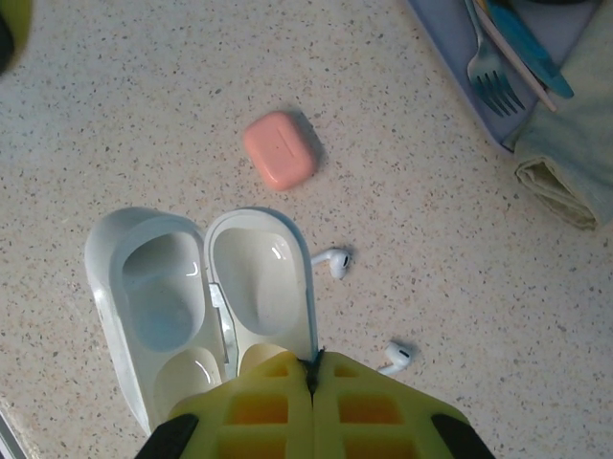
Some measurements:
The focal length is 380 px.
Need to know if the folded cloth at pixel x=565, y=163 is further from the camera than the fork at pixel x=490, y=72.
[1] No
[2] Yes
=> 1
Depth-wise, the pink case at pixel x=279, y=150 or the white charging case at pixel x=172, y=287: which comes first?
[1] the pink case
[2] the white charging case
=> 2
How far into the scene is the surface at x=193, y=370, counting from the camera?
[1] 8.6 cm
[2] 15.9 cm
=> 1
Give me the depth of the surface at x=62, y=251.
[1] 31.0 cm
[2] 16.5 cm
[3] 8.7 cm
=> 1
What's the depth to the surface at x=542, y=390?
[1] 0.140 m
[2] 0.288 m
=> 2
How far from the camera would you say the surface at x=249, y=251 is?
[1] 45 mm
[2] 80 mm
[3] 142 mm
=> 2
